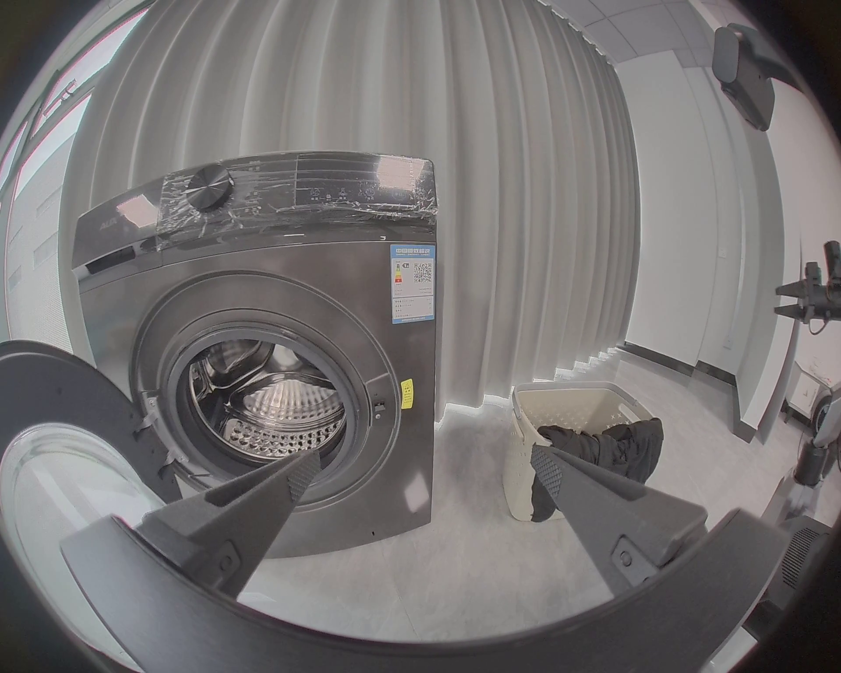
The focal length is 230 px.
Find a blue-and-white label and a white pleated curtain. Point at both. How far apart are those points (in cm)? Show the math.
Blue-and-white label: at (411, 283), depth: about 31.2 cm
White pleated curtain: at (526, 219), depth: about 83.4 cm
Difference in the image plane: about 61.6 cm
Depth difference = 83.4 - 31.2 = 52.2 cm
Distance = sqrt(difference in the image plane^2 + depth difference^2) = sqrt(61.6^2 + 52.2^2) = 80.7 cm
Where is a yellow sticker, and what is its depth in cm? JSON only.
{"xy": [406, 393], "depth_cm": 36.2}
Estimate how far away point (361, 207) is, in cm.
24.9
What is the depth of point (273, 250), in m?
0.23
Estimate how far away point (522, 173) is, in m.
0.77
